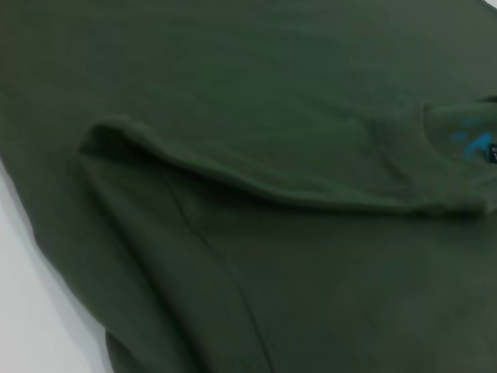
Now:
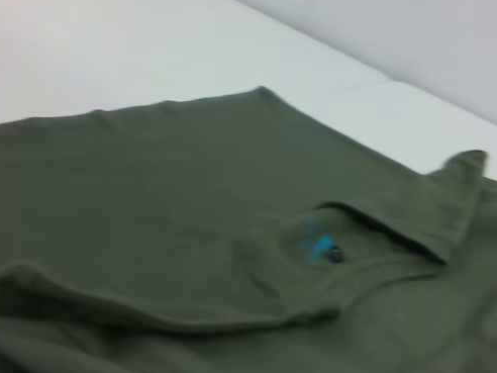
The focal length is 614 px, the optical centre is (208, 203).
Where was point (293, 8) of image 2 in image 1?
out of view
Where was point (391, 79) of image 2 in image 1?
out of view
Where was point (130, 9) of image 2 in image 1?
out of view
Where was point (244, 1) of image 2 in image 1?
out of view
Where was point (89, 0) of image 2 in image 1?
out of view
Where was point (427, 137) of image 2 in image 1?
out of view
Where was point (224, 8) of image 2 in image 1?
out of view
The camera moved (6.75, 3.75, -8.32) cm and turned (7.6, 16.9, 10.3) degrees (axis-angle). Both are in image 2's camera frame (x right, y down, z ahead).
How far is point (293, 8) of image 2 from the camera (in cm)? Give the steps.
Match in image 1: out of view, so can't triangulate
Depth ~ 105.6 cm
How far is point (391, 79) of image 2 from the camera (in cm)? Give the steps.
Match in image 1: out of view, so can't triangulate
Depth ~ 94.8 cm
